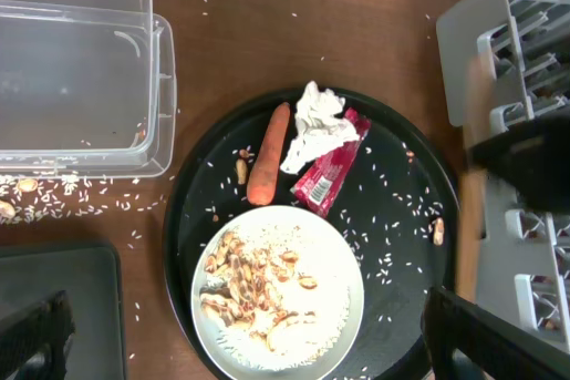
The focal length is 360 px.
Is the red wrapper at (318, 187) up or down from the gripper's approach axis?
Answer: In the gripper's frame, pointing straight at the red wrapper at (318, 187) requires the gripper to move down.
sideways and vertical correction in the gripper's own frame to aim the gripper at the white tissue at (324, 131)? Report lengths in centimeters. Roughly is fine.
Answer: The sideways and vertical offset from the gripper's axis to the white tissue at (324, 131) is 8 cm to the right and 6 cm down.
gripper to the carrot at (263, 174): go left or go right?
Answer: right
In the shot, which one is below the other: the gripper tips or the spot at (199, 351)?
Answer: In the shot, the spot at (199, 351) is below the gripper tips.
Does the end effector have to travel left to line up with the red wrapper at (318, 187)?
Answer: no
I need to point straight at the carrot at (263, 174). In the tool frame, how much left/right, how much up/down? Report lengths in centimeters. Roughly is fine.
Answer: The in-plane displacement from the gripper axis to the carrot at (263, 174) amounts to 1 cm to the right and 9 cm down.
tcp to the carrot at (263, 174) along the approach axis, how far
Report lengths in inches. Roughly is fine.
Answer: Estimated 11 in.
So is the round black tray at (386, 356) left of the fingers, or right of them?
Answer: Right for the round black tray at (386, 356).
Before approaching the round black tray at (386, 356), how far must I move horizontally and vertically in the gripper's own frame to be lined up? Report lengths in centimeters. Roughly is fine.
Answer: Go 16 cm to the right and 29 cm down.
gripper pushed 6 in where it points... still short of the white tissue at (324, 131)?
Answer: yes
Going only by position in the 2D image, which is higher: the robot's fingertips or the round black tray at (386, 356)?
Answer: In the 2D image, the robot's fingertips appear higher than the round black tray at (386, 356).
